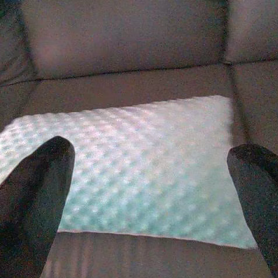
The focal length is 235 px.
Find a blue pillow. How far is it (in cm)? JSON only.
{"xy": [125, 175], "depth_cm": 30.7}
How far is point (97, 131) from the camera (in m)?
0.364
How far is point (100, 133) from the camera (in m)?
0.360
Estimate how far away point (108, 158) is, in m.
0.327
